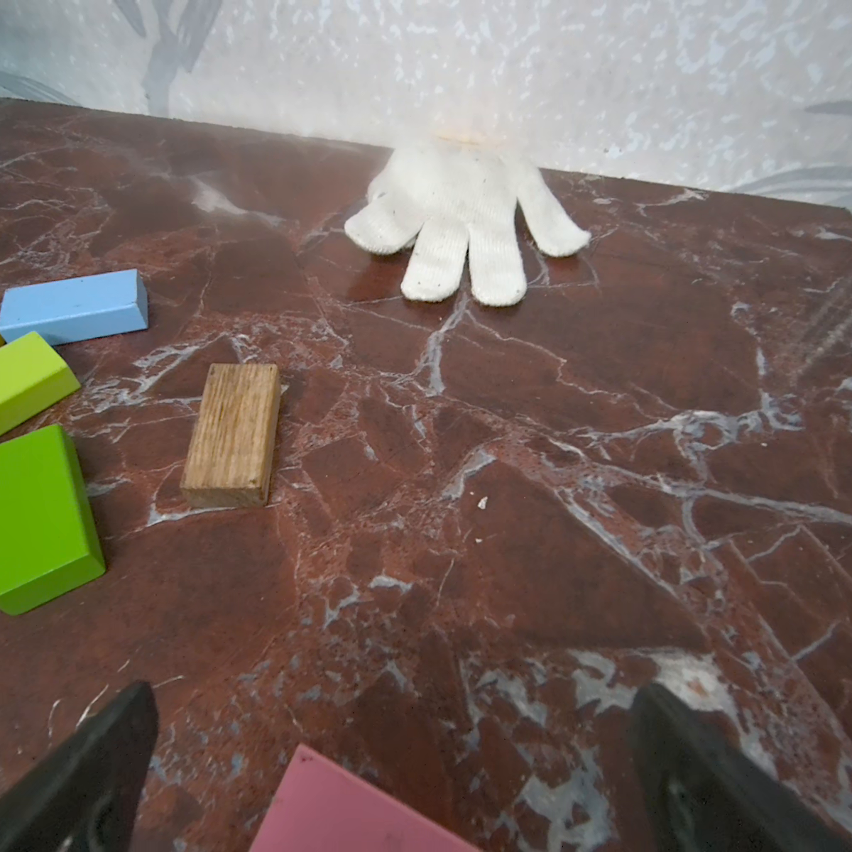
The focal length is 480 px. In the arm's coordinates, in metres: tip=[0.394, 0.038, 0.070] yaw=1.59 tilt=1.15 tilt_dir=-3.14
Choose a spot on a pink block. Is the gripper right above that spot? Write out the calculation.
Pink block: pixel (352, 811)
Going straight down, the gripper lands at: (385, 751)
Gap right in the image: about -0.009 m
Gap up in the image: about -0.015 m
Image right, in the arm's axes = (cos(yaw), sin(yaw)) = (cos(1.59), sin(1.59)) = (-0.019, 1.000)
Image up, in the arm's axes = (-sin(yaw), cos(yaw)) = (-1.000, -0.019)
Move = gap right * image right + gap up * image up = -0.009 * (-0.019, 1.000) + (-0.015) * (-1.000, -0.019) = (0.015, -0.009) m
Goal = tip + move = (0.394, 0.038) + (0.015, -0.009) = (0.409, 0.029) m
Length of the move = sqrt(0.015^2 + (-0.009)^2) = 0.017 m
Lined up (within 0.02 m)? 0.017 < 0.02, so yes
